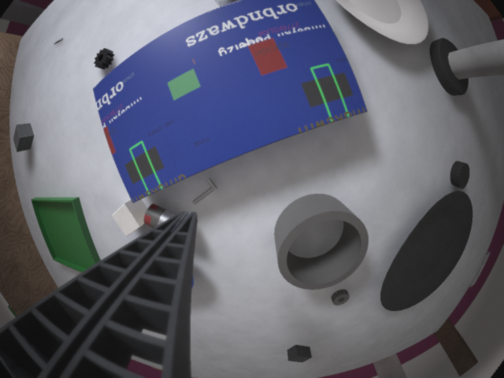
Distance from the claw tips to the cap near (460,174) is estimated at 0.352 m.
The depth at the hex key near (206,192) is 0.194 m.
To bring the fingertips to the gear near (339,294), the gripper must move 0.167 m to the right, 0.165 m down and 0.068 m forward.
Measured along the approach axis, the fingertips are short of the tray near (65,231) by 0.082 m.
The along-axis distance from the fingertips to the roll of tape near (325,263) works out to 0.062 m.
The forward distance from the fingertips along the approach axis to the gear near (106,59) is 0.078 m.
